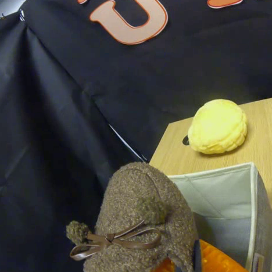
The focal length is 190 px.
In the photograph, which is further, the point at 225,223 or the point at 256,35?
the point at 256,35

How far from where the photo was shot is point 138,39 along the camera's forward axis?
0.67 m

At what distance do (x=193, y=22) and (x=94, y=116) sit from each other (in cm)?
62.4

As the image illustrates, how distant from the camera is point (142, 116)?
94.9cm

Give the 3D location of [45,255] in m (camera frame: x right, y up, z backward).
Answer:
(-0.398, -0.484, -0.535)

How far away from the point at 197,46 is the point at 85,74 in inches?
21.31

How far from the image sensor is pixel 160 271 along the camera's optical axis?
85 millimetres

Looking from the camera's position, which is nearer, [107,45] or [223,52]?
[223,52]

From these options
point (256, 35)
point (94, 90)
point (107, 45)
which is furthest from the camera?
point (94, 90)

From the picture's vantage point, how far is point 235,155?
1.420ft

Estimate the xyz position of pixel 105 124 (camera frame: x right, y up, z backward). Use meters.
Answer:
(-0.155, 0.067, -0.955)

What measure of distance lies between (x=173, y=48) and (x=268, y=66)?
0.34m

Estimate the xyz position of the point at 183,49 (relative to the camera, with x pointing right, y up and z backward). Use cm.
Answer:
(14.6, 36.7, -61.9)

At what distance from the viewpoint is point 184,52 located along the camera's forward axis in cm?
62.5

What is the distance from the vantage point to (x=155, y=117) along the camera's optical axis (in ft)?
2.99

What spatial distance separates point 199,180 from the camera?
236mm

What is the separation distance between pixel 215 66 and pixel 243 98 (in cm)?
17.4

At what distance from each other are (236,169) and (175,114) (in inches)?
26.27

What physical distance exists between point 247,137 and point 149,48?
525 mm

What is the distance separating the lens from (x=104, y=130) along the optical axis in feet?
3.05

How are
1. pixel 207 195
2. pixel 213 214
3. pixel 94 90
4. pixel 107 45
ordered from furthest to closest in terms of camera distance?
pixel 94 90, pixel 107 45, pixel 213 214, pixel 207 195

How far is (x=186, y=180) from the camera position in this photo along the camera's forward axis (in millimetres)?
248

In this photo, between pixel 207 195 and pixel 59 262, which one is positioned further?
pixel 59 262
